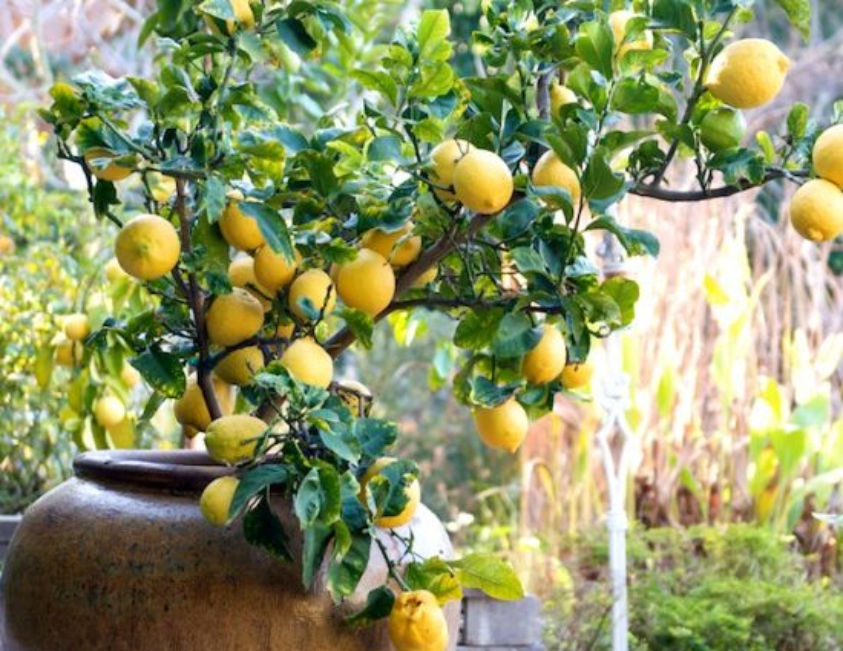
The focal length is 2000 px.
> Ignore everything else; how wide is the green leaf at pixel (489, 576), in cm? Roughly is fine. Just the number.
4
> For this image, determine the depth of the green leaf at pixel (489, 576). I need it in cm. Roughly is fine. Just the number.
205
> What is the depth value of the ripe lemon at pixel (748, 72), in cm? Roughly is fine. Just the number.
190
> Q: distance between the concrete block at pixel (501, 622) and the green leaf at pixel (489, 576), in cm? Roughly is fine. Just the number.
109
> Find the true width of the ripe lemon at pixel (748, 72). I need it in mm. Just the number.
65
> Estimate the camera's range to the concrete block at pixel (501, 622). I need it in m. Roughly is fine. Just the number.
3.12
